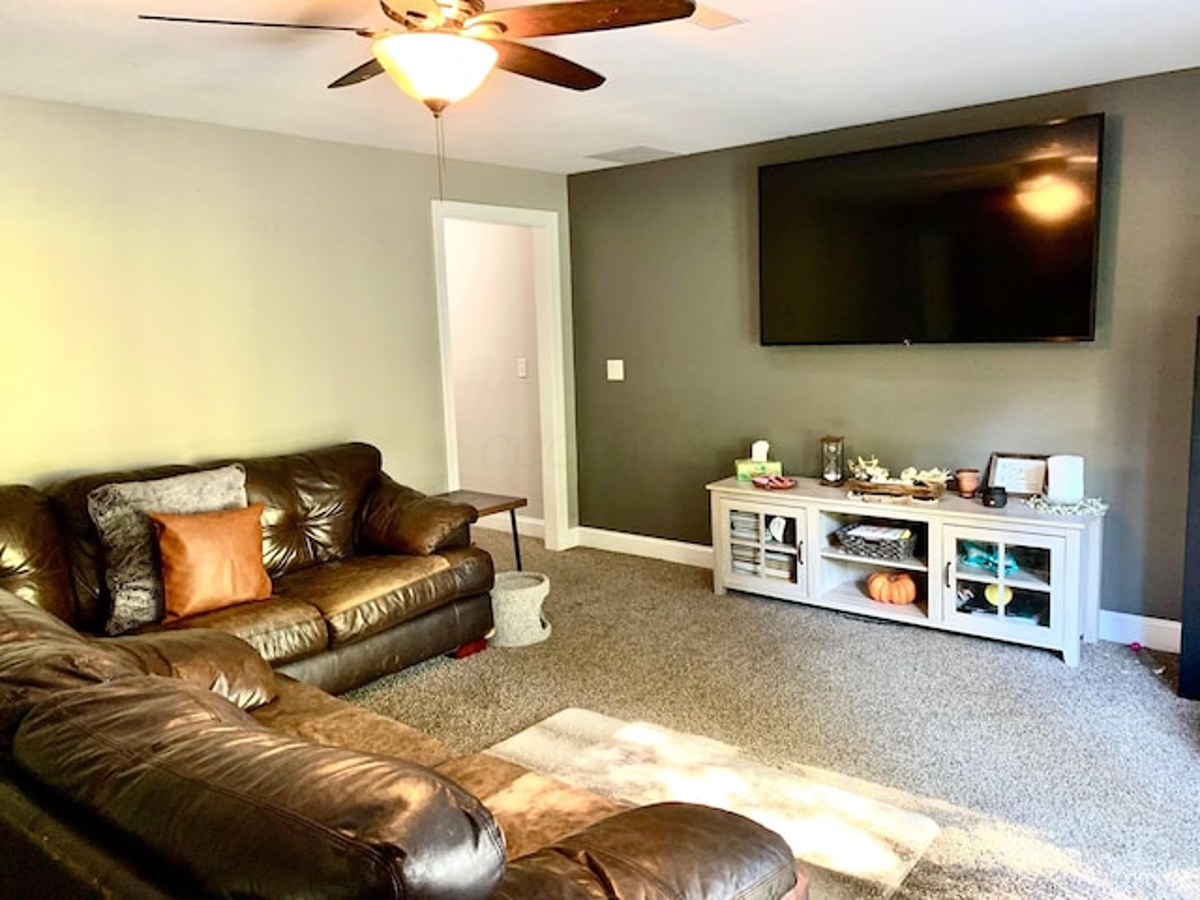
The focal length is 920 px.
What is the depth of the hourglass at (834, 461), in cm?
465.2
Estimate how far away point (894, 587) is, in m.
4.30
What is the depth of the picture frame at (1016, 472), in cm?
414.1
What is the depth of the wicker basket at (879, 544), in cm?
425.0
